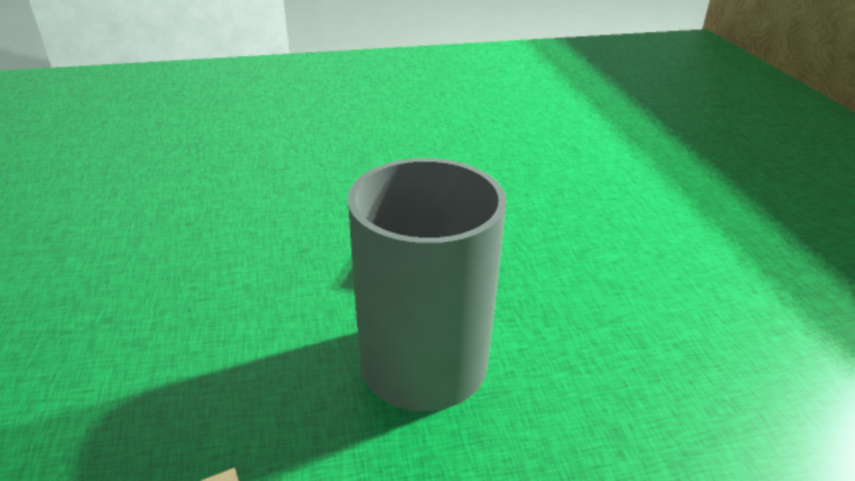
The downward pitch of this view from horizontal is 36°.
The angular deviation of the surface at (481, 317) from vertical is 1°.
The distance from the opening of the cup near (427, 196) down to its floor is 12 centimetres.
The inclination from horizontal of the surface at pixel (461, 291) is 90°.
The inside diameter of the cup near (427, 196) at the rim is 8 centimetres.
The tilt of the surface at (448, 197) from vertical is 0°.
